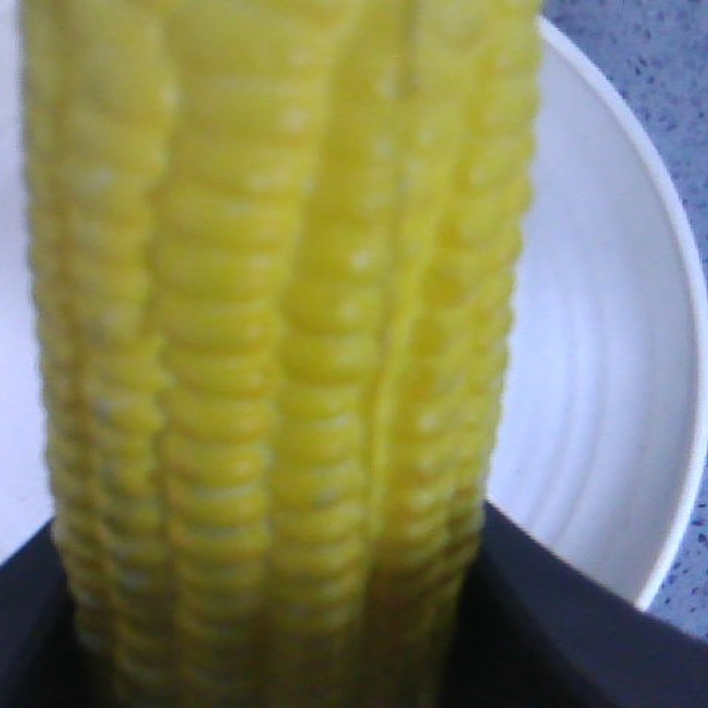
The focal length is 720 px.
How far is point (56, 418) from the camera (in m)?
0.075
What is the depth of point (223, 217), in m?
0.060
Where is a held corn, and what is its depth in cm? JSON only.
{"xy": [285, 370], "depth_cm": 6.6}
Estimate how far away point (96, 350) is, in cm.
6.7
